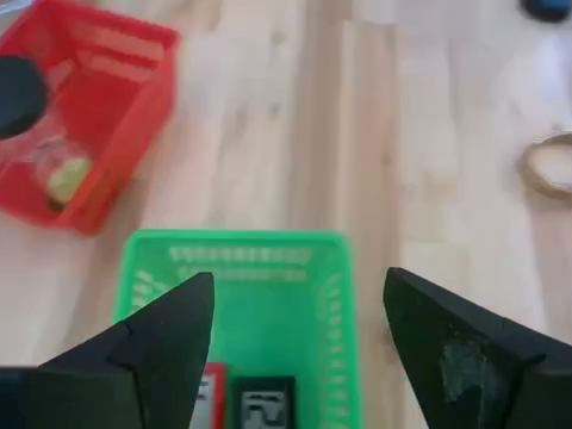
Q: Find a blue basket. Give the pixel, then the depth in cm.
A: No blue basket in view
